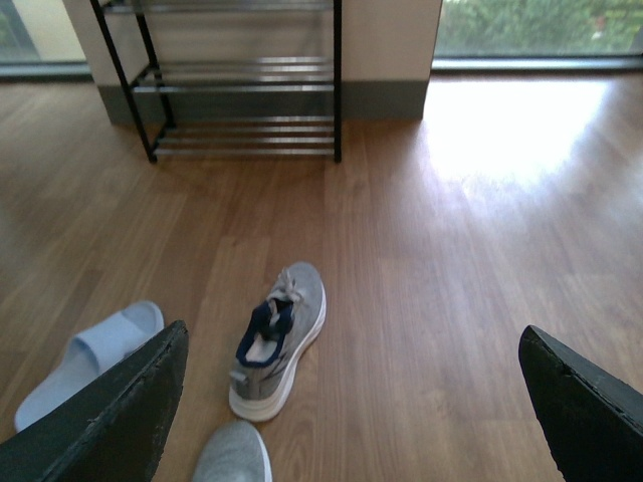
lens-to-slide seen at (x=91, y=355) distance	63 cm
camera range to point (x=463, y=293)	71 cm
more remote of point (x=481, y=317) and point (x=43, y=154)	point (x=43, y=154)
